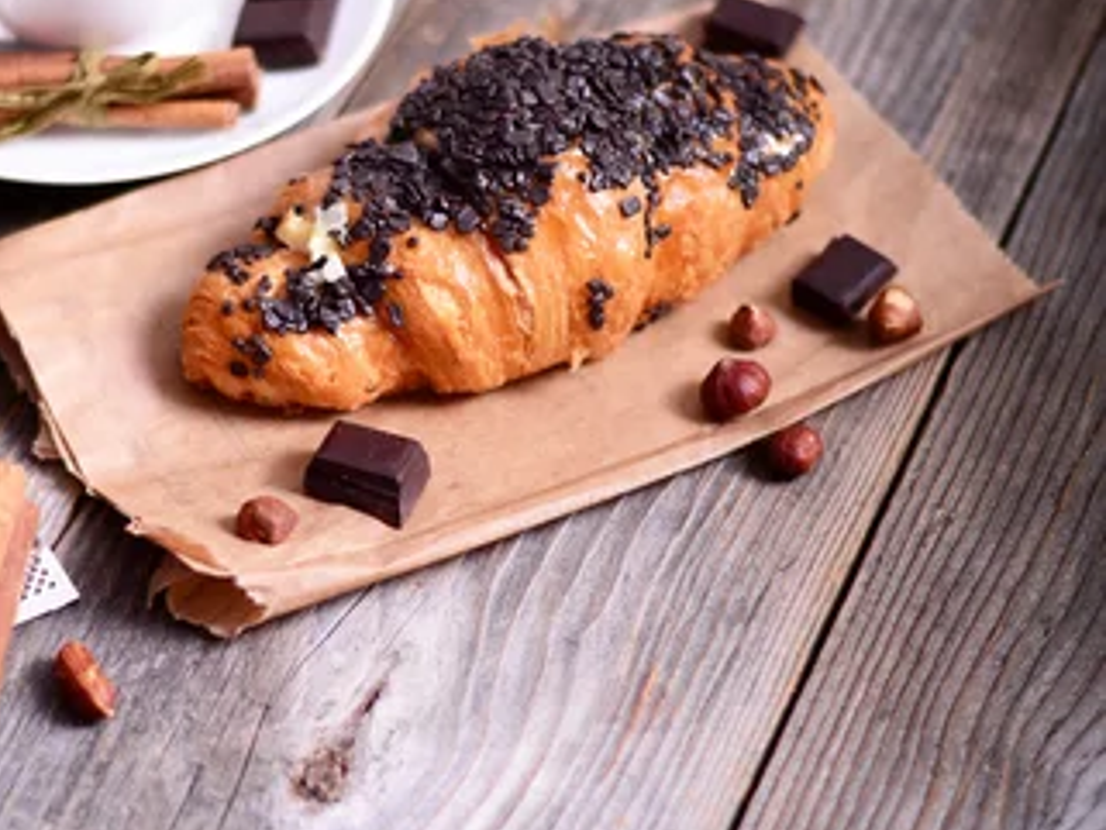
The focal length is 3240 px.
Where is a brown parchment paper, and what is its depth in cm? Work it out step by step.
Pixel: (477, 445)
Edge pixels: (43, 415), (1035, 291)
Size in pixels = √((1035 - 43)² + (415 - 291)²) = 1000 px
Real size ≈ 22.5 cm
Depth = focal length × real size / size in pixels = 3240 × 22.5 / 1000 = 72.9 cm
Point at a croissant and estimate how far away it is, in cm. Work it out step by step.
Pixel: (508, 222)
Edge pixels: (184, 359), (825, 98)
Size in pixels = √((825 - 184)² + (359 - 98)²) = 692 px
Real size ≈ 15.3 cm
Depth = focal length × real size / size in pixels = 3240 × 15.3 / 692 = 71.6 cm
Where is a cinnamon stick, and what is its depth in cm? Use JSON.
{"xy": [60, 70], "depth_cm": 76.3}
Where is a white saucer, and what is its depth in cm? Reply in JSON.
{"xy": [87, 153], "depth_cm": 75.8}
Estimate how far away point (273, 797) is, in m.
0.67
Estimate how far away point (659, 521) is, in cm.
71.7
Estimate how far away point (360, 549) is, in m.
0.70
